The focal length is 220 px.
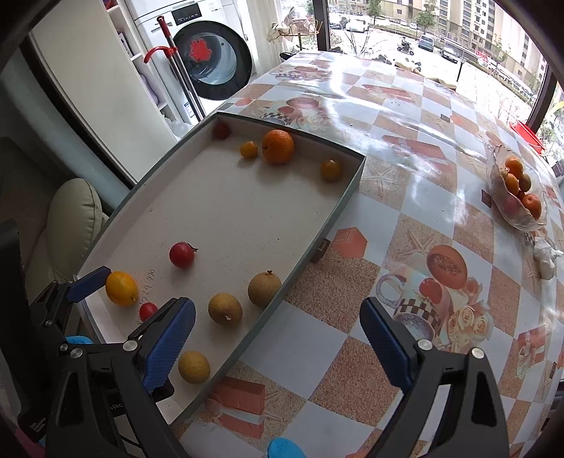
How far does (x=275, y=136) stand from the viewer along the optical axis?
204 millimetres

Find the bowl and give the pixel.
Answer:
(508,215)

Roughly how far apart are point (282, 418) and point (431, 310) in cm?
15.2

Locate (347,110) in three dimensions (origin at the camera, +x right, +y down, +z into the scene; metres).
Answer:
(0.104, -0.193, 0.266)

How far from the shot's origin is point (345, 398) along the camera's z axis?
12.9 centimetres

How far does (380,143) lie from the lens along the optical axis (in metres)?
0.23

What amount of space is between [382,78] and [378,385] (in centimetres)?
50.0

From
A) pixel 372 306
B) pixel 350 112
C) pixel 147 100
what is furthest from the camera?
pixel 147 100

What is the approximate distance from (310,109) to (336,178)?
5.97 inches

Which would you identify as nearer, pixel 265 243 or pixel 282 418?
pixel 282 418

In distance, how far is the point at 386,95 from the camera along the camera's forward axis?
0.915ft

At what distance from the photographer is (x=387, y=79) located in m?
0.31

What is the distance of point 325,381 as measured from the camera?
0.452ft

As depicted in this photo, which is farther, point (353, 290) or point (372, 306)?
point (353, 290)

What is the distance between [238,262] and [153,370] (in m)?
0.13

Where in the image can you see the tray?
(347, 196)

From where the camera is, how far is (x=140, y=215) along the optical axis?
23.1 cm

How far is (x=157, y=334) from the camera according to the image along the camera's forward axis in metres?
0.07

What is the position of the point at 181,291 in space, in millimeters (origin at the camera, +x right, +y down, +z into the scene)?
(-88, 46, 182)
